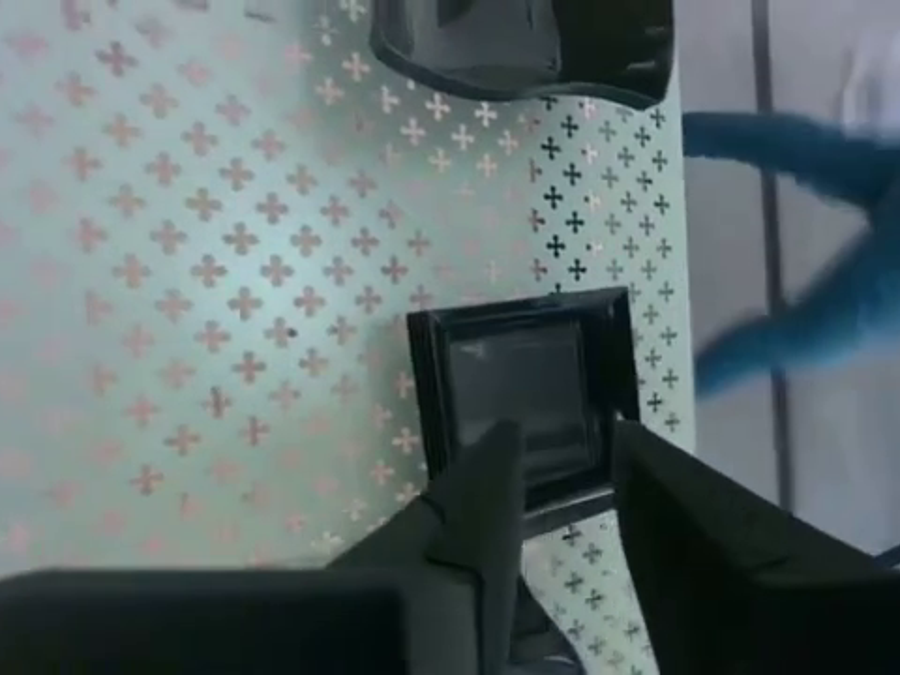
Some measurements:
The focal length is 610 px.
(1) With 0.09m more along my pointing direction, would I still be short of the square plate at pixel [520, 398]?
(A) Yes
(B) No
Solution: (B)
